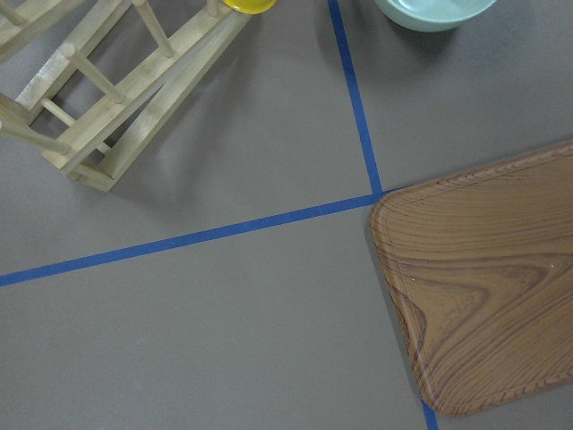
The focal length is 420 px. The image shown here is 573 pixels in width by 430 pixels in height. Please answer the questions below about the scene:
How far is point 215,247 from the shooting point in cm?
40.3

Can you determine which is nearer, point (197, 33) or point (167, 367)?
point (197, 33)

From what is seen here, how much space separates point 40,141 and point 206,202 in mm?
160

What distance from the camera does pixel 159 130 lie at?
41.0cm

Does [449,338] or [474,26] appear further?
[474,26]

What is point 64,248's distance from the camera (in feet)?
1.318

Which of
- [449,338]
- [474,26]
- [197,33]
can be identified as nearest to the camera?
[197,33]

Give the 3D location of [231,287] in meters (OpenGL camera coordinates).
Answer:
(-0.053, -0.067, -0.401)

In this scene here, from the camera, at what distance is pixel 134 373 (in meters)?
0.395

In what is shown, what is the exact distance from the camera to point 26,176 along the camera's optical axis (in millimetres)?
406

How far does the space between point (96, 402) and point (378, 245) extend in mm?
305

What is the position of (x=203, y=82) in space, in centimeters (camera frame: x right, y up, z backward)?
(-8.3, 13.3, -41.3)

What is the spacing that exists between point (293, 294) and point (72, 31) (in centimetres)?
33.0

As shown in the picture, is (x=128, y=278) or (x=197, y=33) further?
(x=128, y=278)

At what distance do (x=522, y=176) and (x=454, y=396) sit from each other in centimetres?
21.7

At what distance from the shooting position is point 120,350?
1.299 ft

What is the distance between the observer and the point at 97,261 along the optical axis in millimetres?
401

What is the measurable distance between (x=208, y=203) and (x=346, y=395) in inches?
8.87

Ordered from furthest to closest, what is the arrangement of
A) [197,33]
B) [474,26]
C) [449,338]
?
[474,26] > [449,338] > [197,33]

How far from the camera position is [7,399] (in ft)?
1.287

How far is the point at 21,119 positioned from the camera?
387mm

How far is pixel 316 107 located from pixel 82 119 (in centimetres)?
21.1

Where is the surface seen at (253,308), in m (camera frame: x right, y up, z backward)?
(-0.032, -0.087, -0.399)
